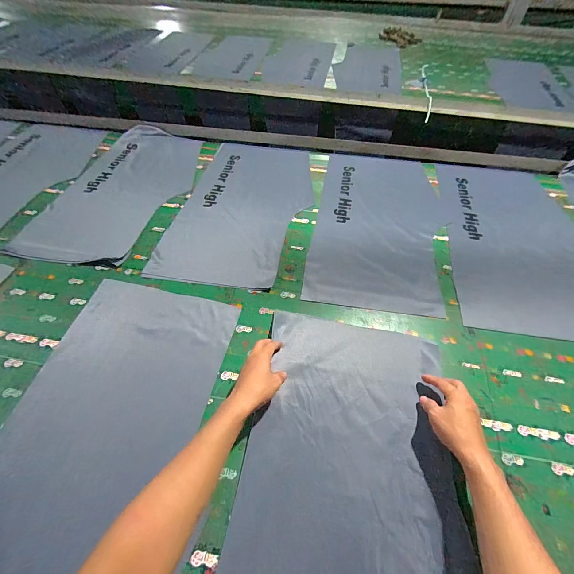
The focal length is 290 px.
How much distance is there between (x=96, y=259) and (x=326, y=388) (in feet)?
2.129

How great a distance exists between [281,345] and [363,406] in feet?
0.601

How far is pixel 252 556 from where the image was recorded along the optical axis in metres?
0.414

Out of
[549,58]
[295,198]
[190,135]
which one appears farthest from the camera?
[549,58]

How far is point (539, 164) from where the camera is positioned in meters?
1.012

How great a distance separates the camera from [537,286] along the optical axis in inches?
27.74

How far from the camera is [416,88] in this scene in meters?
1.473

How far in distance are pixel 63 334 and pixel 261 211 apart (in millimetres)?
560

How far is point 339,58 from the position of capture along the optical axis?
170.7 cm

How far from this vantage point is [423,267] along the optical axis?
72.3 cm

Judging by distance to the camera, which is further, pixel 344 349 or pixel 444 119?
pixel 444 119

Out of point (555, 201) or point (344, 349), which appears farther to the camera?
point (555, 201)

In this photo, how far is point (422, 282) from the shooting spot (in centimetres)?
69.7

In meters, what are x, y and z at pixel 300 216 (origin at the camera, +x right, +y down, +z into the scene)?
(0.038, -0.201, 0.838)

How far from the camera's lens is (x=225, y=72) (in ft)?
5.006

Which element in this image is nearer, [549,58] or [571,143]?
[571,143]

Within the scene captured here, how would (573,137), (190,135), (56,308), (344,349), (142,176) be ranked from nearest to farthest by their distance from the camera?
(344,349) < (56,308) < (142,176) < (190,135) < (573,137)

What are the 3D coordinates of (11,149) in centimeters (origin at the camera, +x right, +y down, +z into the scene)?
(-104.1, -51.9, 111.4)

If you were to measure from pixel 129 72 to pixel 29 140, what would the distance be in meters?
0.736

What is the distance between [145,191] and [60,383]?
2.065 feet

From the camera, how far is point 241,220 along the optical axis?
0.832 meters

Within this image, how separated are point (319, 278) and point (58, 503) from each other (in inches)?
24.26

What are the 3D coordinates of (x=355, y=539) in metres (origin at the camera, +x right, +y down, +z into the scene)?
(0.100, 0.367, 0.429)
